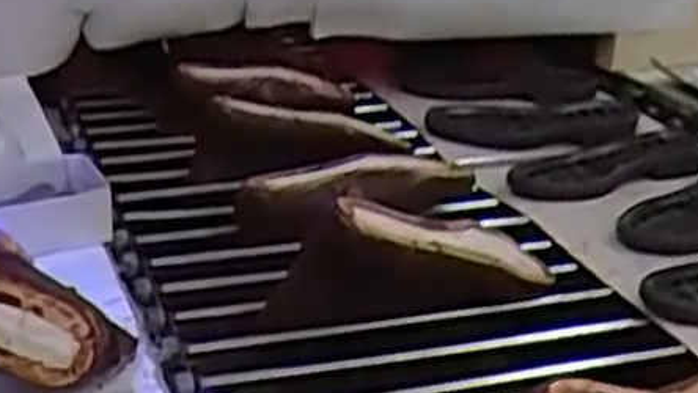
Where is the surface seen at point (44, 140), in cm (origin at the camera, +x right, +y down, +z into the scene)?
(-34.2, -6.3, 122.6)

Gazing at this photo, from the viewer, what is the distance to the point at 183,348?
3.304 feet

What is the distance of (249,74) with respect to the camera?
5.348 ft

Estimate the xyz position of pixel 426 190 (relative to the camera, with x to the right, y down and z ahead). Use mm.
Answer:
(89, -6, 1284)

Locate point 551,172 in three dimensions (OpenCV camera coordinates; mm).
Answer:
(258, -31, 1437)

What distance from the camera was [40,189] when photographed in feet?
3.73

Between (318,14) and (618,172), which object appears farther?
(318,14)

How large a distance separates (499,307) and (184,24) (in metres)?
0.69

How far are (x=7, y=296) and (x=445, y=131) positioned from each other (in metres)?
0.96

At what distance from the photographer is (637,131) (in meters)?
1.53

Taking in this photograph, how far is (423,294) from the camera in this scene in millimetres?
1044

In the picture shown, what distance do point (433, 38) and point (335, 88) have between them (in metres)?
0.17

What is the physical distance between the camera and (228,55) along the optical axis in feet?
5.32

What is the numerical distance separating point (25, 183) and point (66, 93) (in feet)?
1.62

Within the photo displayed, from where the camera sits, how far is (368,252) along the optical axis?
39.63 inches

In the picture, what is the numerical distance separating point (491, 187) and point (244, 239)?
15.39 inches

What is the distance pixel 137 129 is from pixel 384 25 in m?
0.42

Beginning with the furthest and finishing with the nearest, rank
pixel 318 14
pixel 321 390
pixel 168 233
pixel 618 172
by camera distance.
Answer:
1. pixel 318 14
2. pixel 618 172
3. pixel 168 233
4. pixel 321 390

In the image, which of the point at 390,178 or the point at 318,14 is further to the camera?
the point at 318,14

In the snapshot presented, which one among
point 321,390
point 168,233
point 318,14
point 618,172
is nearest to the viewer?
point 321,390

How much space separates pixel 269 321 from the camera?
104.0 cm

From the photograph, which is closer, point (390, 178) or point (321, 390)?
point (321, 390)

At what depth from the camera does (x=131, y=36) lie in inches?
60.41
